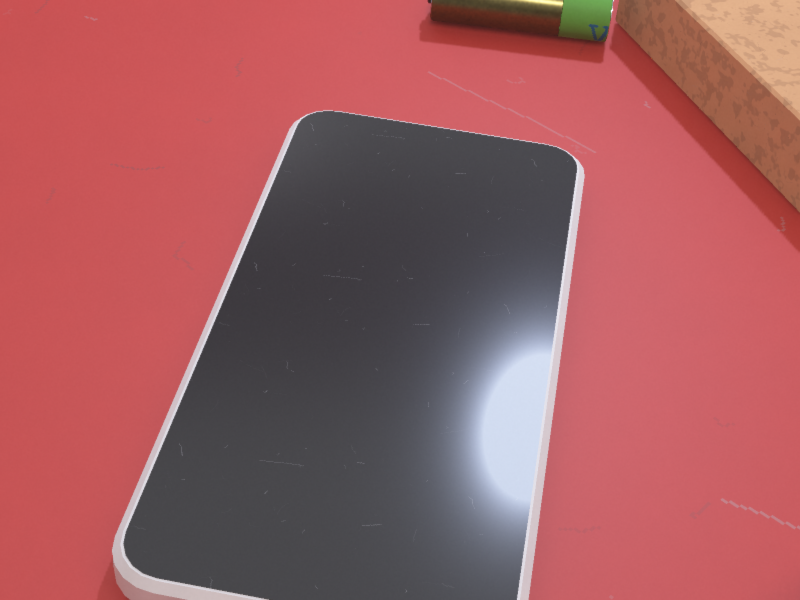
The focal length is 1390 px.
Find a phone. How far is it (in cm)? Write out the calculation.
Location: (369, 378)
Edge pixels: (195, 350), (554, 397)
Apparent size = sqrt((554 - 195)^2 + (397 - 350)^2) = 362 px
Real size ≈ 7.2 cm
Distance from the camera = focal length * real size / apparent size = 1390 * 7.2 / 362 = 27.6 cm
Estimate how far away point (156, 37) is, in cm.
37.9
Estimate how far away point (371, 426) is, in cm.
26.4
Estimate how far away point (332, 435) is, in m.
0.261
